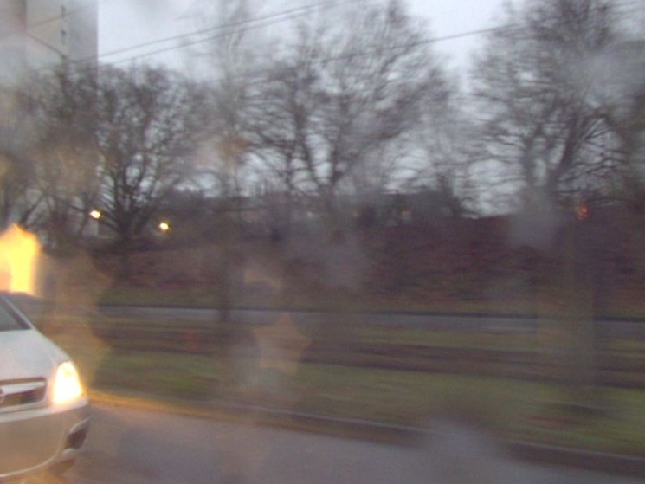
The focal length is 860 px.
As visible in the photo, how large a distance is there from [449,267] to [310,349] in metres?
20.4

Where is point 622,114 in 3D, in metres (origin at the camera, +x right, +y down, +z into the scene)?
(8.97, -3.68, 25.95)

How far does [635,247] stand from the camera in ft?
103

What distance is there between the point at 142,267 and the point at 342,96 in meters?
13.6

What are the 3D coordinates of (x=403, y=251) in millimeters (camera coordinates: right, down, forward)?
(3384, 415, 36318)

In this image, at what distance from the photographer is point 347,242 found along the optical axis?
129 feet

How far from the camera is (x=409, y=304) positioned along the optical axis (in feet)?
104

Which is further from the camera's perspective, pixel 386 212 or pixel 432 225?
pixel 386 212

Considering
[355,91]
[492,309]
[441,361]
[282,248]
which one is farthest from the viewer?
[282,248]

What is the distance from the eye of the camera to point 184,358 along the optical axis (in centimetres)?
1339

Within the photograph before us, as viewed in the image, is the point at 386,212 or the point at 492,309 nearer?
the point at 492,309

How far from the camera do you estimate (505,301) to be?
29.9 meters

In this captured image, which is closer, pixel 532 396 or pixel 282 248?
pixel 532 396

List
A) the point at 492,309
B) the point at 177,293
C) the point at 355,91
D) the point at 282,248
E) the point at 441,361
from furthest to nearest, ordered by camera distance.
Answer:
the point at 282,248
the point at 177,293
the point at 355,91
the point at 492,309
the point at 441,361

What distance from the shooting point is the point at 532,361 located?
39.3ft

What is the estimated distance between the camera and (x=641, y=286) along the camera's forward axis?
28553 mm

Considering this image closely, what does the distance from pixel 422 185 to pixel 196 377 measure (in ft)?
101

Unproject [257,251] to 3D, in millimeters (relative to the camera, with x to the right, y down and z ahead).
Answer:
(-3178, 447, 41946)

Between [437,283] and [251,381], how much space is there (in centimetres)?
2344

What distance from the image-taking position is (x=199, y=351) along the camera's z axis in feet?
46.3

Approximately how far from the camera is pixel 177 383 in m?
9.62

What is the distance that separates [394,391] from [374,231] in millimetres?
30943

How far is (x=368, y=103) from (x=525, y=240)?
8154 millimetres
